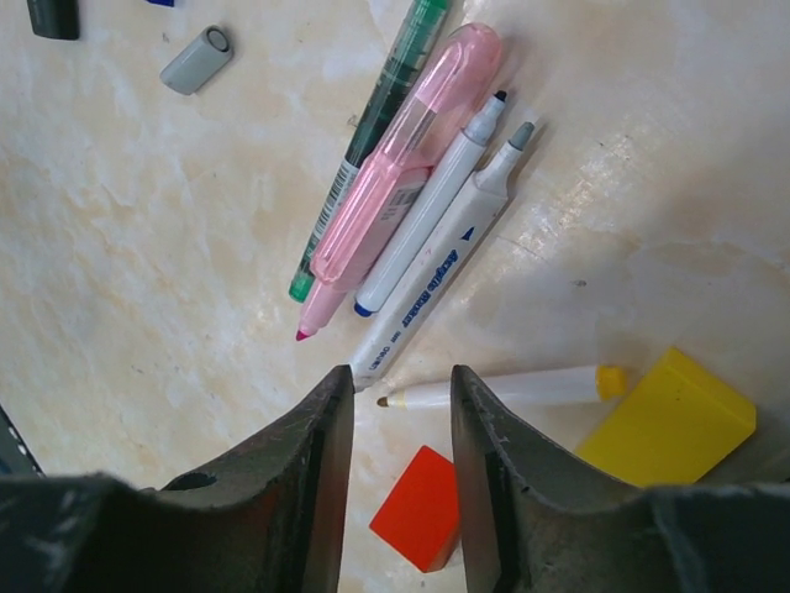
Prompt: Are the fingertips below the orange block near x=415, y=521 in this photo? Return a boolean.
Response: False.

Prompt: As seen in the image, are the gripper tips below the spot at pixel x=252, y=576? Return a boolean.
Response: False.

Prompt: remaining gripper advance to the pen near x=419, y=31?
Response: The pen near x=419, y=31 is 6.8 centimeters ahead.

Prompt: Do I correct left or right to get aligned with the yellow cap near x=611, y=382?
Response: Right, no doubt.

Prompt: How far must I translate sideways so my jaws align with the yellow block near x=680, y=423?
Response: Approximately 6.8 centimeters right.

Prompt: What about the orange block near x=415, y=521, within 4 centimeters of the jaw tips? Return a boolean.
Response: false

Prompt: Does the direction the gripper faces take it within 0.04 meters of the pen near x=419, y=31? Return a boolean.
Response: false

